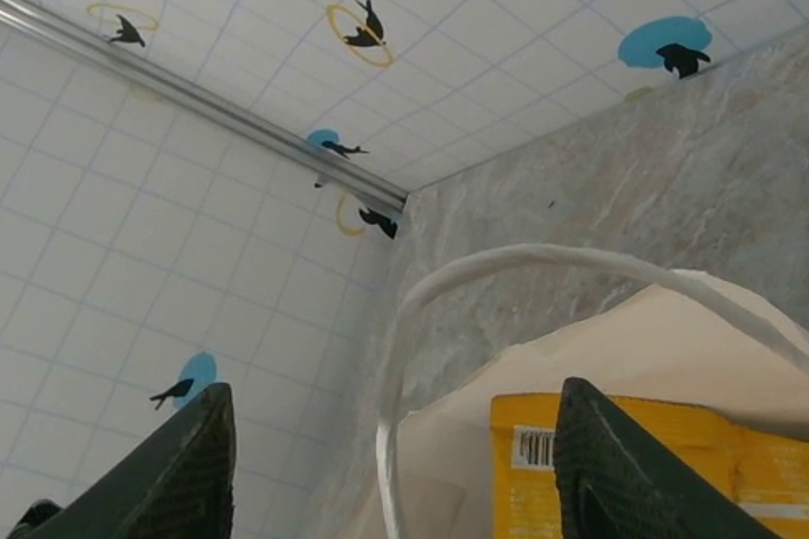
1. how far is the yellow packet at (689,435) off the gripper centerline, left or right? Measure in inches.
right: 4.0 inches
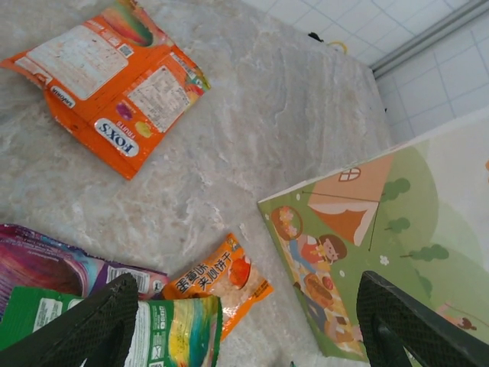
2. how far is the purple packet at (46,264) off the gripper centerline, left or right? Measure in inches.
left: 5.4 inches
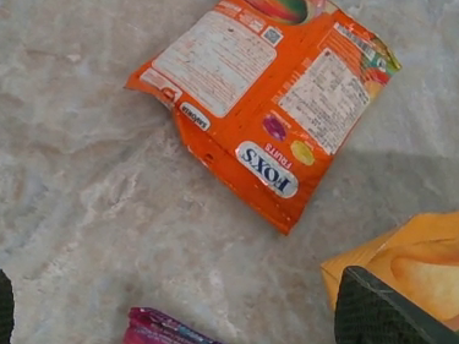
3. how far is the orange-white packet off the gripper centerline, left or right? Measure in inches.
right: 2.4 inches
